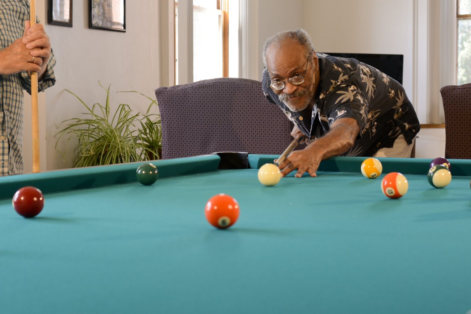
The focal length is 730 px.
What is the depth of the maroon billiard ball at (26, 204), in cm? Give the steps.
Edge pixels: (12, 201), (44, 201)
Actual size: about 6.7 cm
Size in pixels = 44 - 12 = 32 px
Depth = focal length * actual size / size in pixels = 730 * 6.7 / 32 = 152.8 cm
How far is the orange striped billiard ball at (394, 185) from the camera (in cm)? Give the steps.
Edge pixels: (381, 185), (408, 185)
Actual size: about 6.7 cm
Size in pixels = 408 - 381 = 27 px
Depth = focal length * actual size / size in pixels = 730 * 6.7 / 27 = 181.1 cm
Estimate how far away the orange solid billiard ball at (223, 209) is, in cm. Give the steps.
Edge pixels: (222, 193), (222, 229)
Actual size: about 6.8 cm
Size in pixels = 229 - 193 = 36 px
Depth = focal length * actual size / size in pixels = 730 * 6.8 / 36 = 137.9 cm
